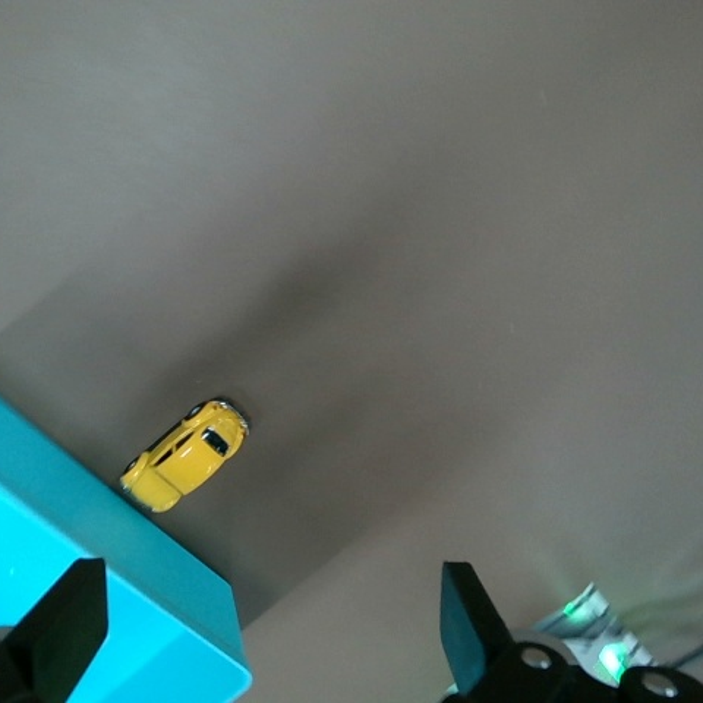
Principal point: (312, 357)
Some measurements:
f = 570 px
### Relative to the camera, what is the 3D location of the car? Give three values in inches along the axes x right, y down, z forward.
(-3.8, 3.0, 17.0)

